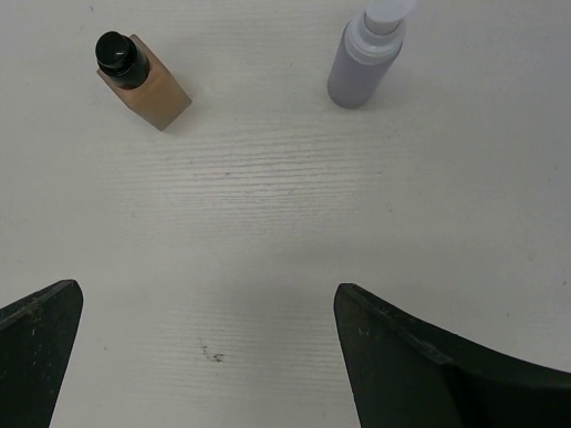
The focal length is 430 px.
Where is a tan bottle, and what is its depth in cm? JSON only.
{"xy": [135, 74], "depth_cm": 22.4}
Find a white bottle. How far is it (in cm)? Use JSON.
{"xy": [372, 40], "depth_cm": 20.1}
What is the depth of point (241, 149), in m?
0.30
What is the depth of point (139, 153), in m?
0.31
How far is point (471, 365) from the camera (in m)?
0.08
